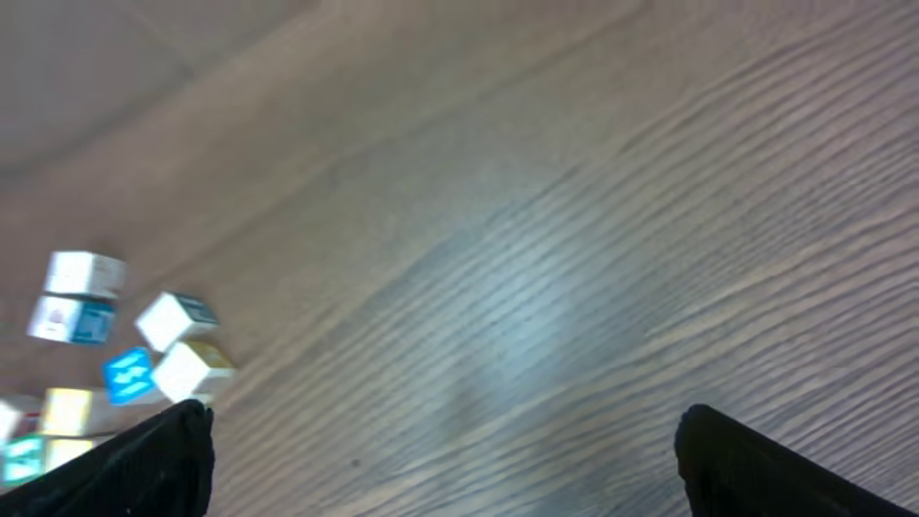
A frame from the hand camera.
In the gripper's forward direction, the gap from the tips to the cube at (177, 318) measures 7.8 inches.
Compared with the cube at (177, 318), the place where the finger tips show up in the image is lower.
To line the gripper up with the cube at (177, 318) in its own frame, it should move 7.5 inches left and 3.9 inches down.
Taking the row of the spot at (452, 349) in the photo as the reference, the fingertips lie below it.
